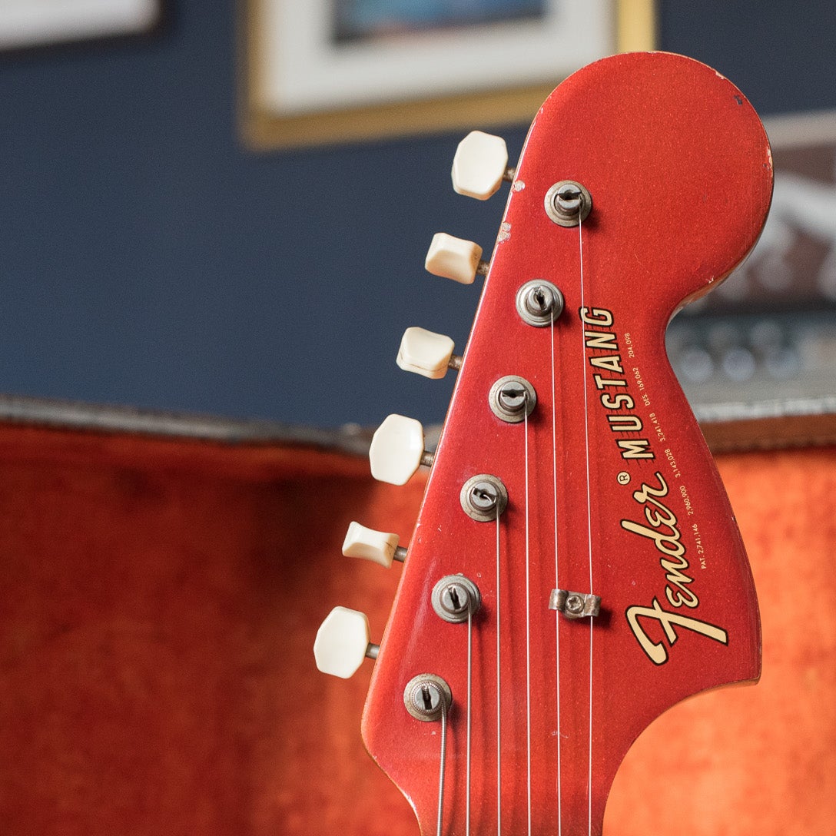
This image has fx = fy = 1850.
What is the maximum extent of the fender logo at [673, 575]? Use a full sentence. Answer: The actual length of the fender logo at [673, 575] is close to 2 in.
